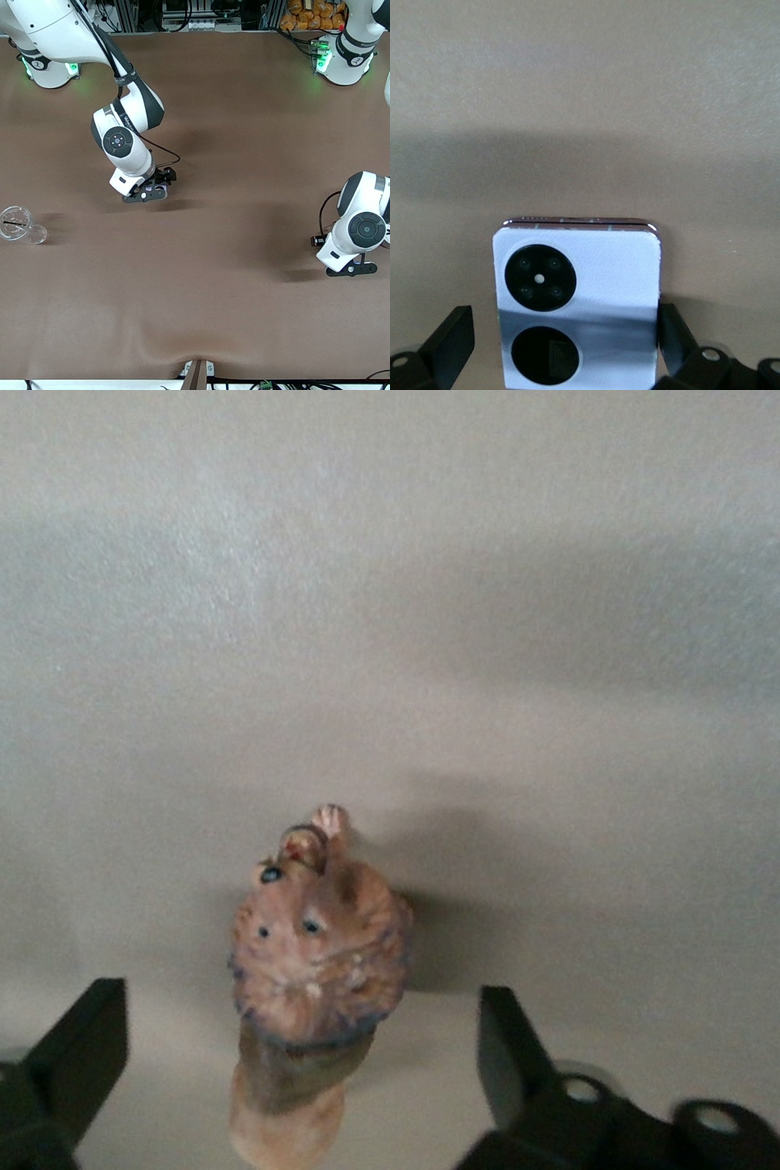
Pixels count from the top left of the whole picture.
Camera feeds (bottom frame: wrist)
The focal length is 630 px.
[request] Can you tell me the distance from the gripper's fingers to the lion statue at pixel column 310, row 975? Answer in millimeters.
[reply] 60
